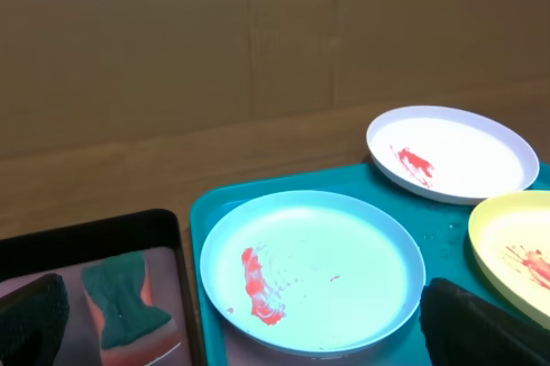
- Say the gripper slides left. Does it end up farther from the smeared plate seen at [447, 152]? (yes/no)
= yes
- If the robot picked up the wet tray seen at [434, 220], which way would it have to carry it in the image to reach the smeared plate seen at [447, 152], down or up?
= up
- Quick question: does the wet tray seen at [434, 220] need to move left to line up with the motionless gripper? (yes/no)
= yes
